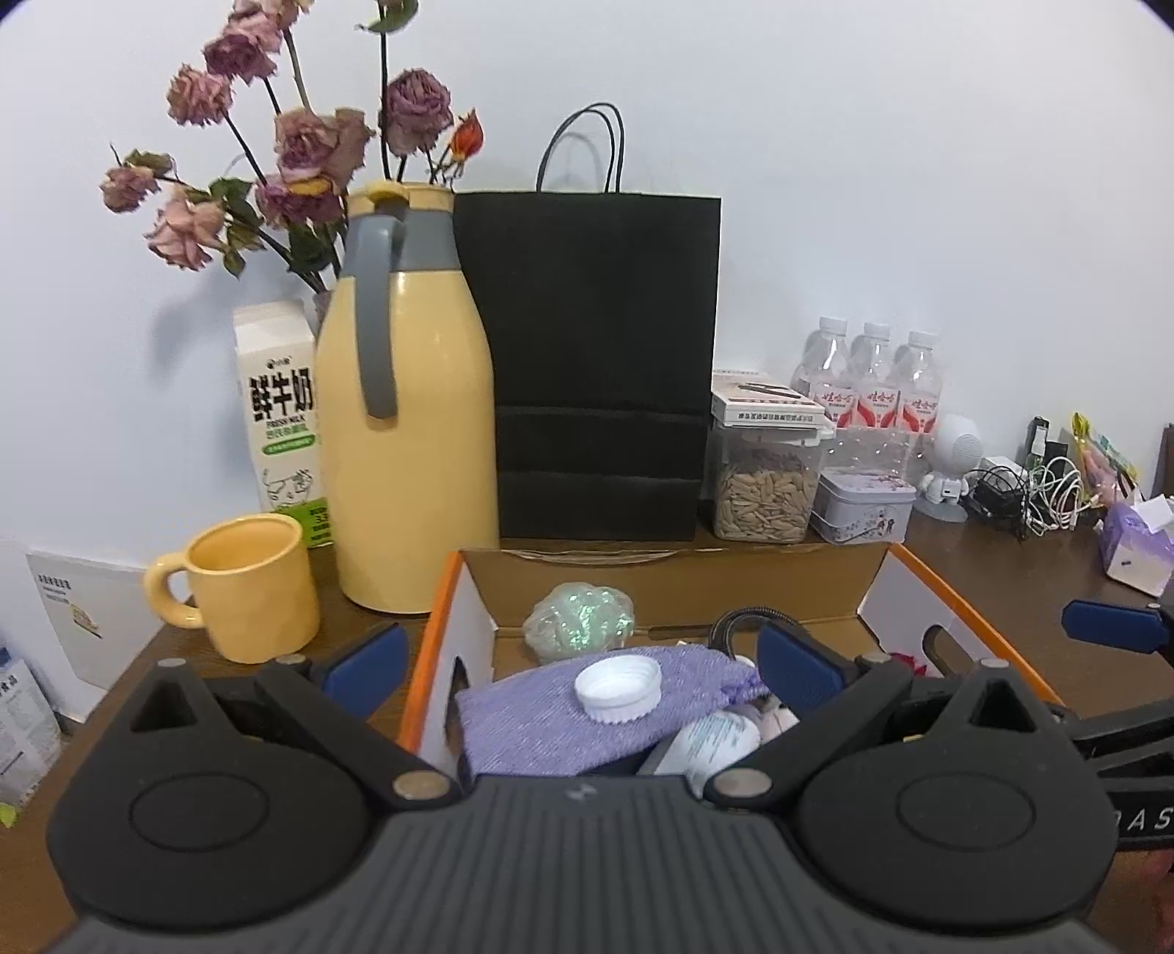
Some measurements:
[request] Which object has less sideways clearance from the picture's right border, the white cap at (618, 688) or the yellow flask at (412, 441)?
[A] the yellow flask
[B] the white cap
[reply] [B] the white cap
[request] Keeping the yellow flask at (412, 441) visible while masking the white cap at (618, 688), from which side of the image should a card slide in: right or left?
[A] right
[B] left
[reply] [A] right
[request] Which way does the yellow mug at (250, 588) travel if it's shoved outward, away from the photo's middle, left or right?
[A] right
[B] left
[reply] [B] left
[request] If the photo were rotated 90 degrees clockwise, which would be further left: the white cap at (618, 688) or the yellow flask at (412, 441)?
[A] the white cap
[B] the yellow flask
[reply] [A] the white cap
[request] If the picture loses rows of pixels from its top, does the yellow mug at (250, 588) outlast the yellow flask at (412, 441)?
[A] yes
[B] no
[reply] [A] yes
